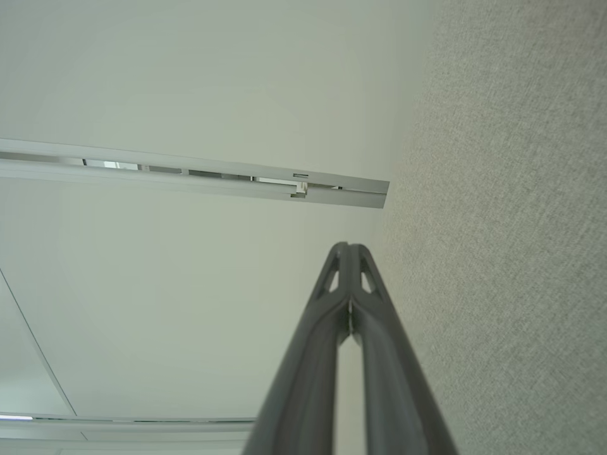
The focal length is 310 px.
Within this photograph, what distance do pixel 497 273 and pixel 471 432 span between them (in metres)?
0.109

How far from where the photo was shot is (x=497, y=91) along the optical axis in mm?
193

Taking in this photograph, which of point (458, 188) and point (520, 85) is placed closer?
point (520, 85)

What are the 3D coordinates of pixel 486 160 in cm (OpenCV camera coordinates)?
(12.4, -4.6, 19.9)

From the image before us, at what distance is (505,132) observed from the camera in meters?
0.183

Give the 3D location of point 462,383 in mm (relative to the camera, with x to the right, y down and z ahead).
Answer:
(111, 110, 207)

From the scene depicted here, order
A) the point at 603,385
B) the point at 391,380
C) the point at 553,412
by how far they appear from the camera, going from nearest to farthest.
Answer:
the point at 391,380, the point at 603,385, the point at 553,412

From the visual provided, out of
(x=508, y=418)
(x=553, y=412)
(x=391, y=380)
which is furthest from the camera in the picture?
(x=508, y=418)

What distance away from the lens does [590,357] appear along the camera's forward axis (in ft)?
0.392

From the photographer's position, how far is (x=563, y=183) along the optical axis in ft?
0.451

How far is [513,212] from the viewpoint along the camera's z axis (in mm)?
170

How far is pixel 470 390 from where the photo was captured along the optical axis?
0.198 meters

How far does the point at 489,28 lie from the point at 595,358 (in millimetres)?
222

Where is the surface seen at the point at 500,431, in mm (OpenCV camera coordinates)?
(115, 120, 168)

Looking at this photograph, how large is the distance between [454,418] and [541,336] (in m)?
0.108

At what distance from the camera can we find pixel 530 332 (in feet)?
0.498

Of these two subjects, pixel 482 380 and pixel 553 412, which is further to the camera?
pixel 482 380

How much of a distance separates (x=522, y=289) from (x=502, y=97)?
0.124 m

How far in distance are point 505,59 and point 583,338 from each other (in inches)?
6.84

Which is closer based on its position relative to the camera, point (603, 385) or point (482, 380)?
point (603, 385)

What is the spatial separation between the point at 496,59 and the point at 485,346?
193mm

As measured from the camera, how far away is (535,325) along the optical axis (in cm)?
14.9

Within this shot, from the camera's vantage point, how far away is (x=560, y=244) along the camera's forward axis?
13.7cm
